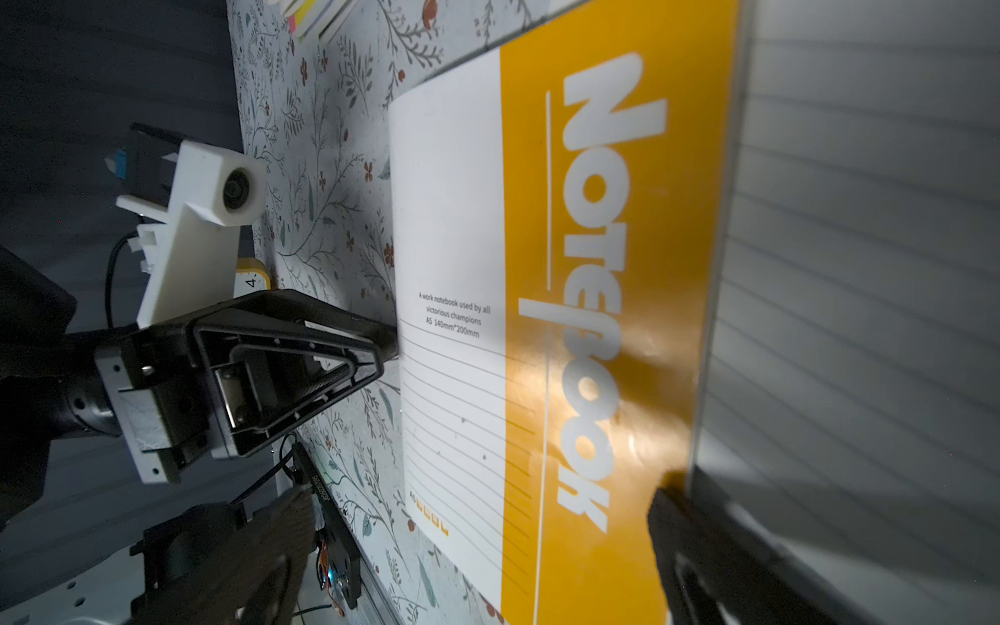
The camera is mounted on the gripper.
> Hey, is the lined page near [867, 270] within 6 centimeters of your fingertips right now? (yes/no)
No
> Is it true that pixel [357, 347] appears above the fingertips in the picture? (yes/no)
Yes
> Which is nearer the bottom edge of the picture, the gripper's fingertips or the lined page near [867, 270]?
The gripper's fingertips
